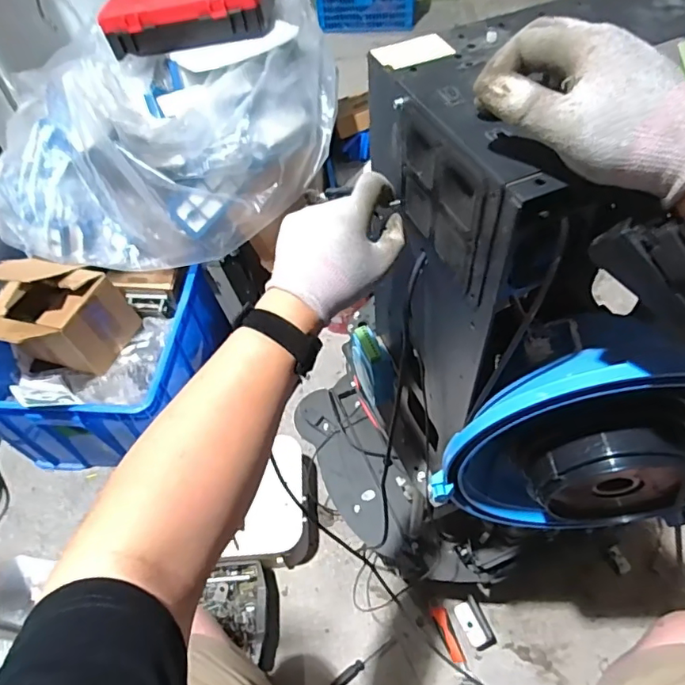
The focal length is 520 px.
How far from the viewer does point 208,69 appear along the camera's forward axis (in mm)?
1156

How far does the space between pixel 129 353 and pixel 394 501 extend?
0.633 meters

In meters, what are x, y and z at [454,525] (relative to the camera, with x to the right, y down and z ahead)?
(0.194, 0.316, 0.897)

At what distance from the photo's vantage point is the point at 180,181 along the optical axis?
1.036 meters

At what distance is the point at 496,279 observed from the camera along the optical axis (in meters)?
0.364

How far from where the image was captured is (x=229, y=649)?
1.838ft

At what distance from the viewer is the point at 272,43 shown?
1146mm

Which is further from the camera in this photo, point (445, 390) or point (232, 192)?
point (232, 192)

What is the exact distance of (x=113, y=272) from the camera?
114.9cm

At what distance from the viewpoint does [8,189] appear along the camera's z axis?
3.578 feet

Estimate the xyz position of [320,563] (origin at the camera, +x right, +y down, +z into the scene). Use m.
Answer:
(-0.045, 0.446, 1.046)

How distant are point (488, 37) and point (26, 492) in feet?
4.270

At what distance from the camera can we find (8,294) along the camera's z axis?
3.472ft

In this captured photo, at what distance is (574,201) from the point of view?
34.1 cm

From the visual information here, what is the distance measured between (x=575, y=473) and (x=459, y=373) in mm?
130

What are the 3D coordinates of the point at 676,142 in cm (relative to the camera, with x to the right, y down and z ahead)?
(17.2, -10.3, 26.8)

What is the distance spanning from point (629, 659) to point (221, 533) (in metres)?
0.495

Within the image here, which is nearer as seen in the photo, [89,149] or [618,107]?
[618,107]

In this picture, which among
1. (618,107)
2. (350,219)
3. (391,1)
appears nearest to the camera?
(618,107)

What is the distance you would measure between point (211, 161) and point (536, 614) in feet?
3.515

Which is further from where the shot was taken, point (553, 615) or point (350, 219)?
point (553, 615)

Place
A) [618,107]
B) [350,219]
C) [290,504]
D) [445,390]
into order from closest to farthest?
[618,107]
[350,219]
[445,390]
[290,504]

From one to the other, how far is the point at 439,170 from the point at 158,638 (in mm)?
351
